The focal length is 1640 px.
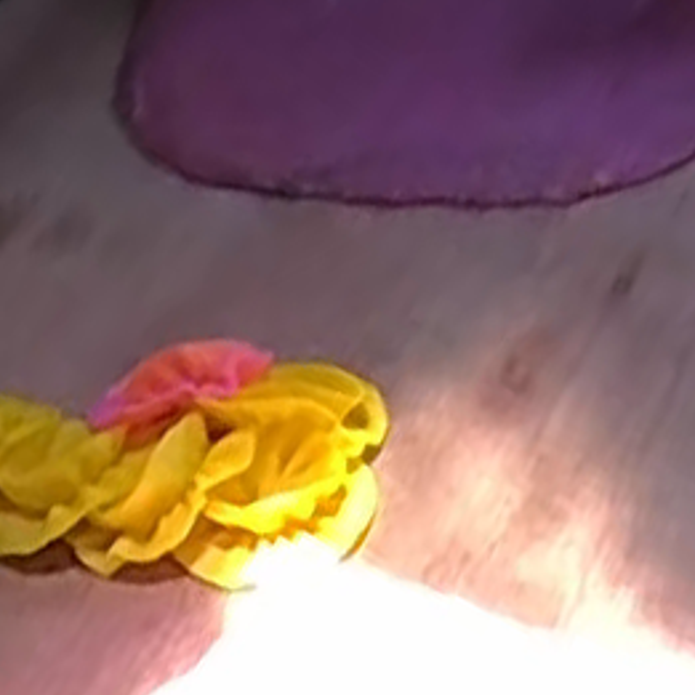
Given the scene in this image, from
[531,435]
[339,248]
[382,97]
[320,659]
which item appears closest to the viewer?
[320,659]

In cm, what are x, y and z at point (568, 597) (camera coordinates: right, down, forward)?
(7.2, 8.1, 54.5)

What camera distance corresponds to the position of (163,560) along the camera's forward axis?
0.57 metres

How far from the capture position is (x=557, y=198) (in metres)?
0.72

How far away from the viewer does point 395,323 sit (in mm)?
666

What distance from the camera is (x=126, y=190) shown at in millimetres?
782

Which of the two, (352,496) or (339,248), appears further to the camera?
(339,248)

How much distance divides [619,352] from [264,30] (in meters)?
0.31

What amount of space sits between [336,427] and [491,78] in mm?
243

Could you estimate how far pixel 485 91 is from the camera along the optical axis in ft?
2.50

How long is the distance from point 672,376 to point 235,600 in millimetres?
182

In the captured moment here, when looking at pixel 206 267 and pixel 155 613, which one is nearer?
pixel 155 613

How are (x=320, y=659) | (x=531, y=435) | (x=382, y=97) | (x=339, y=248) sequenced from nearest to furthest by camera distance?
(x=320, y=659)
(x=531, y=435)
(x=339, y=248)
(x=382, y=97)

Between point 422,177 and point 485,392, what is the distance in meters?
0.14

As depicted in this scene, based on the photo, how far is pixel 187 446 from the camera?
0.58 metres

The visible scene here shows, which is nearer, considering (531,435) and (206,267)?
(531,435)

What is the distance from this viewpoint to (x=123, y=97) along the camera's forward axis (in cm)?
83.6

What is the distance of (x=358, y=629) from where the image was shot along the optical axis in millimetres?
551

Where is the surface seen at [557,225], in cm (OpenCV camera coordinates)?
(8.9, -5.2, 69.0)

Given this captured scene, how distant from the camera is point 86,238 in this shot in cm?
76.1

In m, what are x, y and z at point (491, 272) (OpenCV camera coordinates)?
(0.059, -0.030, 0.670)

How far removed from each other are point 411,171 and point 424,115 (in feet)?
0.13

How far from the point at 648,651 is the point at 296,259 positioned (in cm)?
25.2
